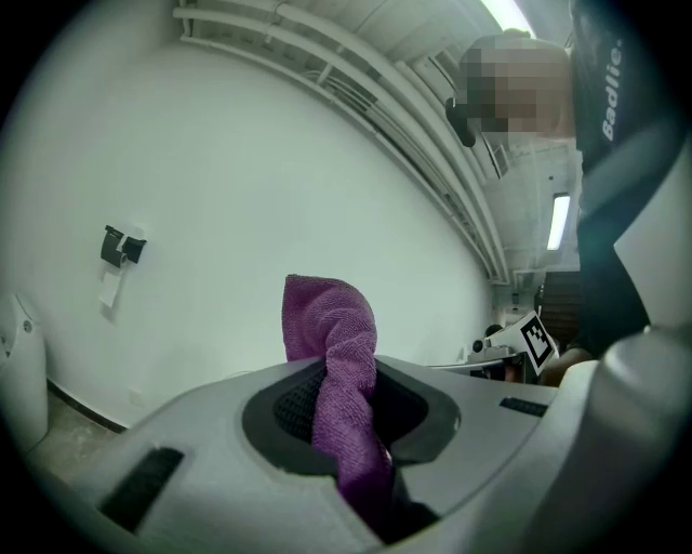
In terms of distance from the camera, does the spot at (370, 215) exceed the purple cloth located at (337, 356)? Yep
In terms of distance from the camera, does the spot at (261, 208) exceed the spot at (316, 384)? Yep
In terms of distance from the camera, does the spot at (359, 195) exceed the spot at (449, 337)? Nope
In terms of distance from the camera, does the spot at (368, 285) exceed the spot at (296, 381)? Yep
What's the 3D distance the purple cloth located at (337, 356) to the spot at (359, 195), in mm? That's roughly 1143 millimeters.
